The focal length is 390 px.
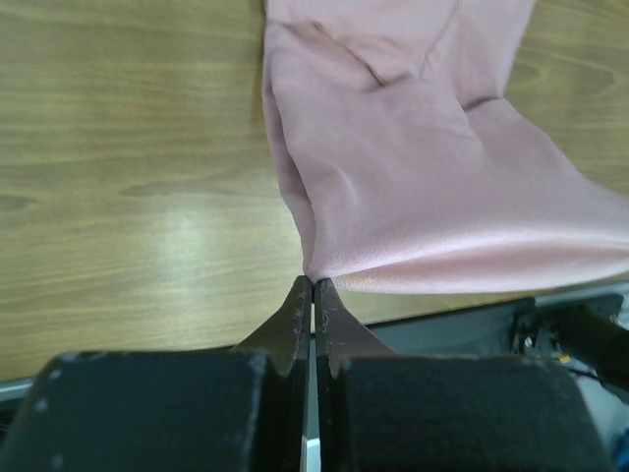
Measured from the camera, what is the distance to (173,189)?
0.906ft

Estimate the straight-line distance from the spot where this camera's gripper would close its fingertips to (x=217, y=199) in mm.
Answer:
163

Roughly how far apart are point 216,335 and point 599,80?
0.46 metres

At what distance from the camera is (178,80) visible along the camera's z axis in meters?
0.26

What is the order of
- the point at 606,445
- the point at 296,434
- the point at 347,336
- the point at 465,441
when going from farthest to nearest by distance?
the point at 606,445 → the point at 347,336 → the point at 296,434 → the point at 465,441

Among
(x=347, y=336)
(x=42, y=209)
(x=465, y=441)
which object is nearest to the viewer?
(x=465, y=441)

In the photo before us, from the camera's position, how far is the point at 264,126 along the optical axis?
0.29 meters

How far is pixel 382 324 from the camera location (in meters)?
0.39

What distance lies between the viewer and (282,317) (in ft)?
0.33

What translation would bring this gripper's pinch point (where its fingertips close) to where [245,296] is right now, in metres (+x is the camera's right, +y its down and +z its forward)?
(-0.057, 0.036, 0.173)

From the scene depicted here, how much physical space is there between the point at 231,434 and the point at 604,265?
9.77 inches

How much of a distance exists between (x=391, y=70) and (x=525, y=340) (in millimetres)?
361

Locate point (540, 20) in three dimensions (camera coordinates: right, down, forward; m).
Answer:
(0.207, -0.194, 0.350)

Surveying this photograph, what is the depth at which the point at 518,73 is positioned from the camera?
14.11 inches

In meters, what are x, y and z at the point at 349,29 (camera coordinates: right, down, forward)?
(0.025, -0.145, 0.274)

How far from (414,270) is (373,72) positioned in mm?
190

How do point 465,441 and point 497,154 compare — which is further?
point 497,154

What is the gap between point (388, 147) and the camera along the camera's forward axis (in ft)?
0.89

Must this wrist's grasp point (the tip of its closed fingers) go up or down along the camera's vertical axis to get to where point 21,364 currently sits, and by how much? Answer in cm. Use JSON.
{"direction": "down", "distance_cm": 7.7}

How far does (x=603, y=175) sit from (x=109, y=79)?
20.32 inches

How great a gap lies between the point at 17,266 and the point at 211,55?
0.19m

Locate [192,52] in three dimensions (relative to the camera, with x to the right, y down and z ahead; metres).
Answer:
(-0.081, -0.119, 0.255)

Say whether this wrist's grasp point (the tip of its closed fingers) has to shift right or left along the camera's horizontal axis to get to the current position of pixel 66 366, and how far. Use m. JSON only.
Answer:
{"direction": "left", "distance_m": 0.021}

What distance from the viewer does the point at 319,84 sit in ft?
0.90

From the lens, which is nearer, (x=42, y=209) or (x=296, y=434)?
(x=296, y=434)

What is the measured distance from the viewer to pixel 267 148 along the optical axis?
292 millimetres

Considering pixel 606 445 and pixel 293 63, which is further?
pixel 606 445
